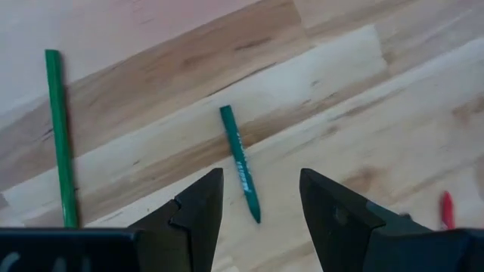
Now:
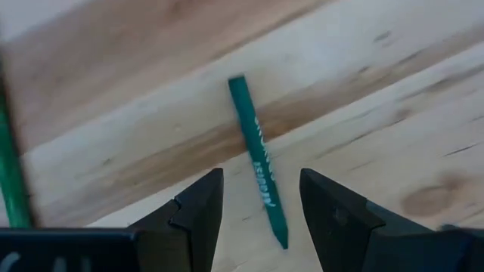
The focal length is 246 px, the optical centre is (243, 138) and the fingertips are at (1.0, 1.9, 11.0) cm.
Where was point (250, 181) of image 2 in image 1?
[234, 175]
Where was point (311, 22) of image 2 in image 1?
[271, 72]
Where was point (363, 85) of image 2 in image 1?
[306, 111]
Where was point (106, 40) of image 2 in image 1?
[139, 83]
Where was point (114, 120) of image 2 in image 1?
[141, 134]
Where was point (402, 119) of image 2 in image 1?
[333, 133]
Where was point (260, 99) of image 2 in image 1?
[240, 120]
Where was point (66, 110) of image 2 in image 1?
[108, 127]
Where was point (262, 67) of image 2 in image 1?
[241, 100]
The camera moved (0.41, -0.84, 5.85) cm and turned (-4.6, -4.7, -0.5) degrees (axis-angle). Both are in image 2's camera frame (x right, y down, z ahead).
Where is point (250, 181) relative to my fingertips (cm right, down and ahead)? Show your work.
Same point in image 1: (234, 175)
Lens distortion: small
With the camera's turn undone = (234, 175) rotated by (4.6, 4.7, 0.5) degrees = (254, 155)
Parallax in y = 155 - 181 = -26 px
Pixels from centre = 155 - 138 = 17 px
Depth = (focal length * move down - pixels from centre * move ahead) / parallax = (246 * (-0.84) - 17 * 5.85) / (-26) = (-206.64 - 99.45) / (-26) = -306.09 / (-26) = 11.8 cm
Right of the camera = (x - centre x) * depth / focal length = (250 - 243) * 11.8 / 246 = 0.3 cm
Down from the camera = (y - centre y) * depth / focal length = (181 - 138) * 11.8 / 246 = 2.1 cm
From the fingertips = (right, down, depth) - fingertips = (0.3, 2.1, 11.8) - (1.0, 1.9, 11.0) = (-0.7, 0.2, 0.8) cm
Would closing now pinch that exact spot? maybe
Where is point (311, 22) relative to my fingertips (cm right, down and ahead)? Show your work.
Same point in image 1: (271, 72)
Lens distortion: small
With the camera's turn undone = (271, 72) rotated by (4.6, 4.7, 0.5) degrees = (293, 50)
Parallax in y = 50 - 22 = 28 px
Pixels from centre = 50 - 138 = -88 px
Depth = (focal length * move down - pixels from centre * move ahead) / parallax = (246 * (-0.84) - (-88) * 5.85) / 28 = (-206.64 - (-514.8)) / 28 = 308.16 / 28 = 11.0 cm
Right of the camera = (x - centre x) * depth / focal length = (311 - 243) * 11.0 / 246 = 3.0 cm
Down from the camera = (y - centre y) * depth / focal length = (22 - 138) * 11.0 / 246 = -5.2 cm
From the fingertips = (right, down, depth) - fingertips = (3.0, -5.2, 11.0) - (1.0, 1.9, 11.0) = (2.0, -7.1, 0.0) cm
Would closing now pinch that exact spot? no
